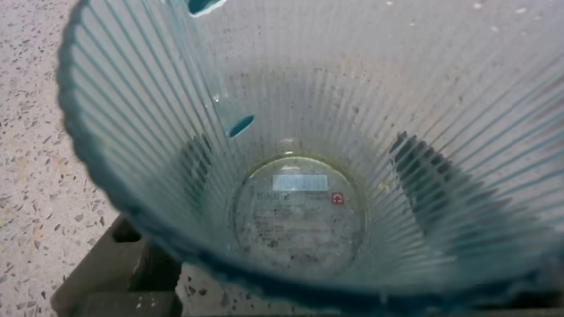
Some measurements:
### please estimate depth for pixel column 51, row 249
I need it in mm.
That's 130 millimeters.

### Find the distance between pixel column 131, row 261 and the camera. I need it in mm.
68 millimeters.

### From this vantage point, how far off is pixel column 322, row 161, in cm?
The camera is 14.9 centimeters from pixel column 322, row 161.

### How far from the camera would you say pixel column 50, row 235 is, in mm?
Its depth is about 133 millimeters.

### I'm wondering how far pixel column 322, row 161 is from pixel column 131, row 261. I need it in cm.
approx 10.1 centimeters

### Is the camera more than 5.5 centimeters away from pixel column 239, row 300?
Yes.

